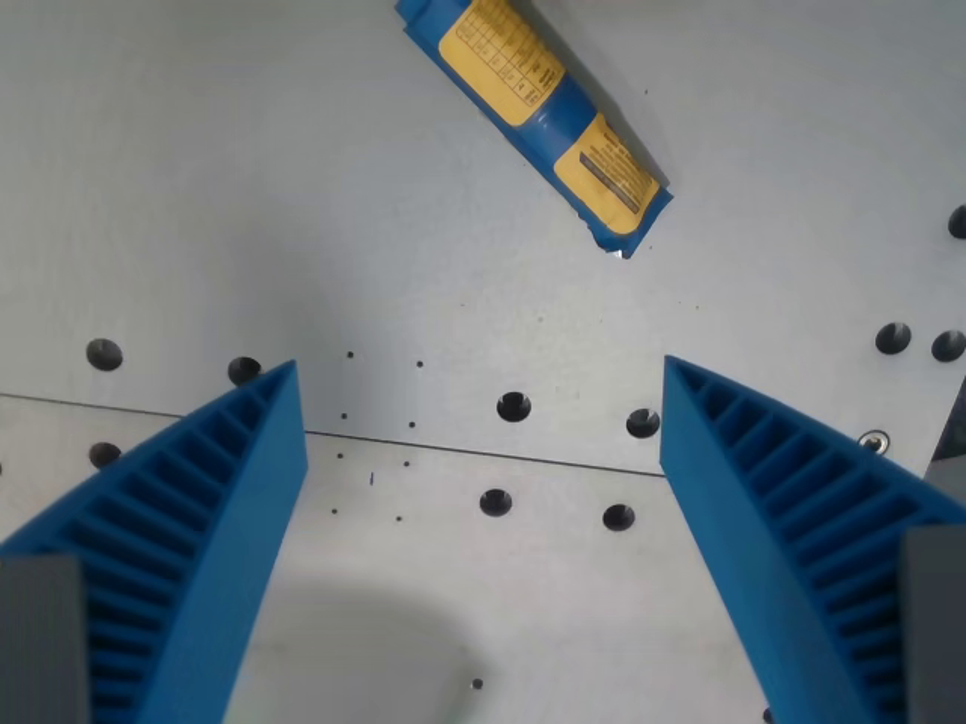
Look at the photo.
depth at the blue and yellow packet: 0.38m.
